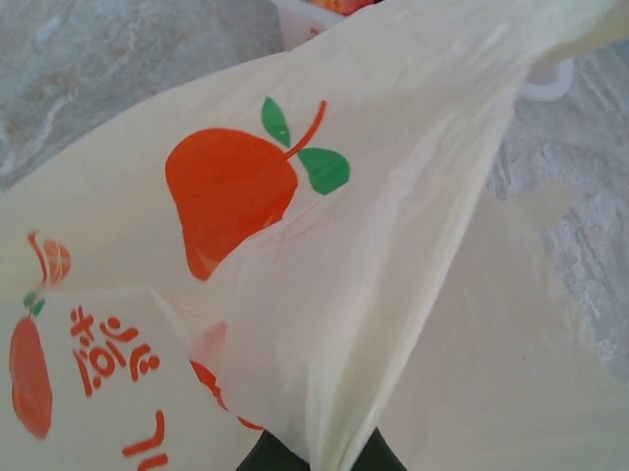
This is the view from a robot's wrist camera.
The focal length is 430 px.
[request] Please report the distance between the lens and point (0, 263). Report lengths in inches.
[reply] About 9.6 in from the camera.
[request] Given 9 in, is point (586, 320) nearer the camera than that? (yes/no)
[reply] No
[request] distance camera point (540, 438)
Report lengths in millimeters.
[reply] 323 mm from the camera.
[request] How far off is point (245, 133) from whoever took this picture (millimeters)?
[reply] Depth: 214 mm.
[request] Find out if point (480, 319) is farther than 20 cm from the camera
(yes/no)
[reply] Yes
